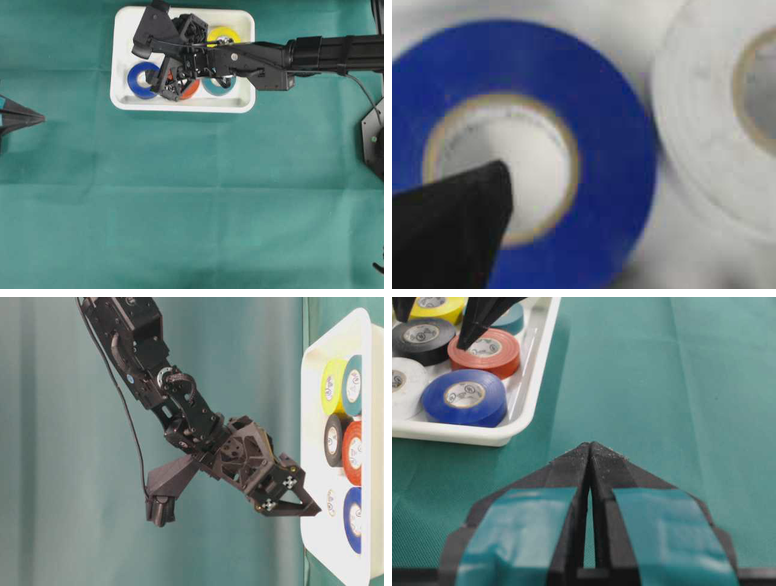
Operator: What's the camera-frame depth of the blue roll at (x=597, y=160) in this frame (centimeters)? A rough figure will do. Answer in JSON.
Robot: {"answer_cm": 22}
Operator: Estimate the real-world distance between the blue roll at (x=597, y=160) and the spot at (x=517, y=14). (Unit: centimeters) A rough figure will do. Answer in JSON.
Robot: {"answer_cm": 5}
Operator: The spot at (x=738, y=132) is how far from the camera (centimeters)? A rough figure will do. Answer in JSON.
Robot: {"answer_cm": 22}
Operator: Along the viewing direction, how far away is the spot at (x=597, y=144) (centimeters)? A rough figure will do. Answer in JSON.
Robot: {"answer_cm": 22}
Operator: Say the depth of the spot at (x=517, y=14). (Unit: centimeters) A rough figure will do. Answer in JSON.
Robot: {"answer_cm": 24}
